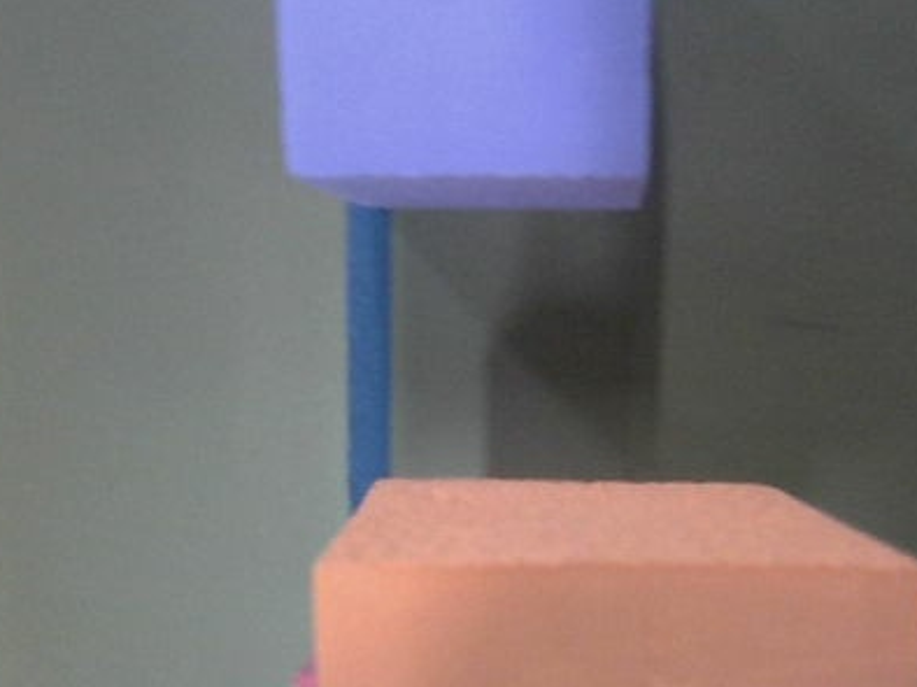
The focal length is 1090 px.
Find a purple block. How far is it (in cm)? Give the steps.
Pixel: (468, 61)
Edges: (280, 66), (650, 66)
Size in the image = 650 - 280 = 370 px
Actual size ≈ 6.2 cm
Depth = focal length × actual size / size in the image = 1090 × 6.2 / 370 = 18.3 cm
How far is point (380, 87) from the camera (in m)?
0.176
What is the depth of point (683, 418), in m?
0.231
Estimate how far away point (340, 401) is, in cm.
23.8
